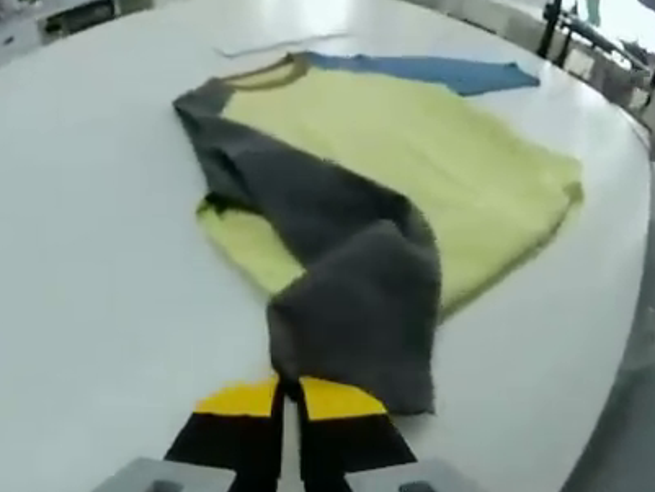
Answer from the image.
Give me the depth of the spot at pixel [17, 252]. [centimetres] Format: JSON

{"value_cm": 18.8}

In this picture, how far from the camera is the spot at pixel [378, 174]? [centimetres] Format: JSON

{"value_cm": 27.2}

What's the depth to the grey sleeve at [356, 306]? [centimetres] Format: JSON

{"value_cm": 15.3}

